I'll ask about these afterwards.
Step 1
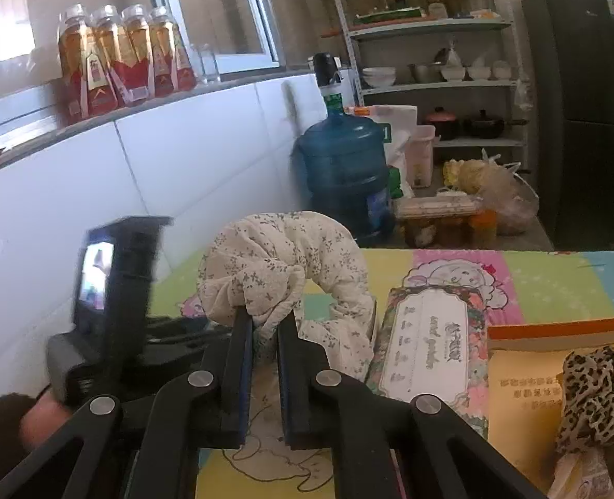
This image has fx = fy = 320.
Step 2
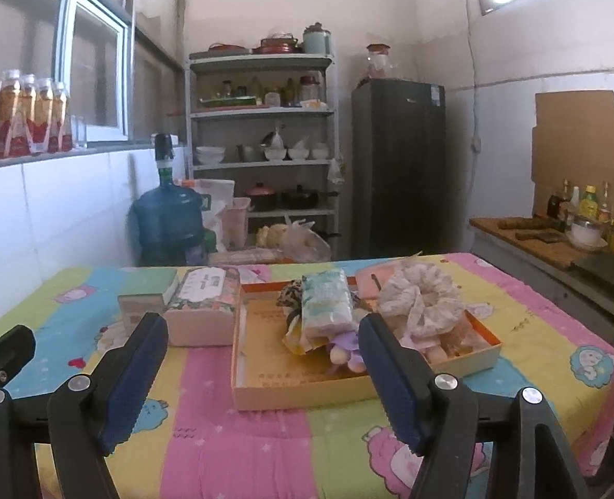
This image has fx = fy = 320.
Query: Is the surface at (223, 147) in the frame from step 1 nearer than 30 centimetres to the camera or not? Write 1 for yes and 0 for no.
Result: 0
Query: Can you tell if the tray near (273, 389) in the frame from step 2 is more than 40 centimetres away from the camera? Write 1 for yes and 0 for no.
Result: 0
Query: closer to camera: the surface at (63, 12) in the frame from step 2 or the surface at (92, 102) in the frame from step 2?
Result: the surface at (63, 12) in the frame from step 2
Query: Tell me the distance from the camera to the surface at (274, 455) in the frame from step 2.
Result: approx. 22.6 centimetres
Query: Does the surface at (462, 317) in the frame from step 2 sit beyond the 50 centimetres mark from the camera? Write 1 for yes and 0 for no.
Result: 0
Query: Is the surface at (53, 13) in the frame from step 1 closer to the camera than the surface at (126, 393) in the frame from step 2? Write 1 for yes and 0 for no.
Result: 0
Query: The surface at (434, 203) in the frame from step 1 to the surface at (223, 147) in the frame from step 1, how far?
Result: approx. 62.4 centimetres
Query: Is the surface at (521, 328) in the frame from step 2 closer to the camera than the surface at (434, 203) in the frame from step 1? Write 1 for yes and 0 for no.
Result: 1
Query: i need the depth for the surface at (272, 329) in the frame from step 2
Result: approx. 40.8 centimetres
